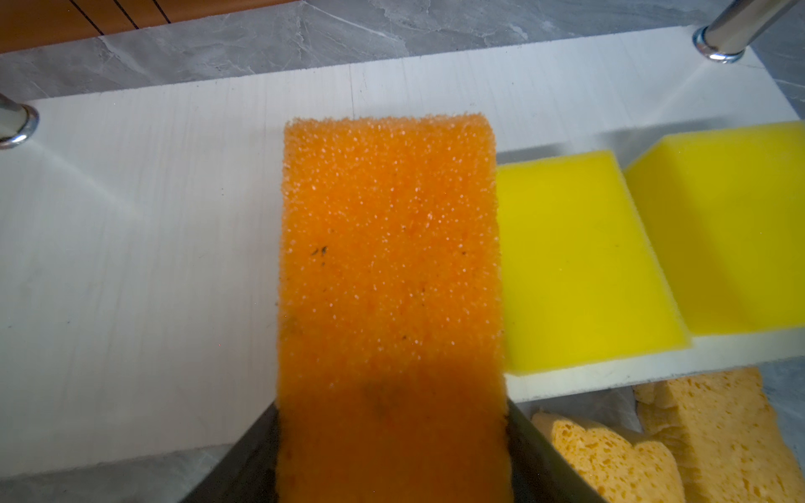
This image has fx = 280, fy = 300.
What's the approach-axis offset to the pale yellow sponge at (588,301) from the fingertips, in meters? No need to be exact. 0.03 m
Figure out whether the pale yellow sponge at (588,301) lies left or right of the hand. Right
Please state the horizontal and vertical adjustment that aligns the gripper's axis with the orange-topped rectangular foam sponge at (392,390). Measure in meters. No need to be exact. Right by 0.00 m, up by 0.02 m
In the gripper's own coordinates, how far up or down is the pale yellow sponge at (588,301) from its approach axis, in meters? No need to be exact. Up by 0.02 m
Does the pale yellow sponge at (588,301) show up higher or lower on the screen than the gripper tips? Higher
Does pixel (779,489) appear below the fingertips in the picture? Yes
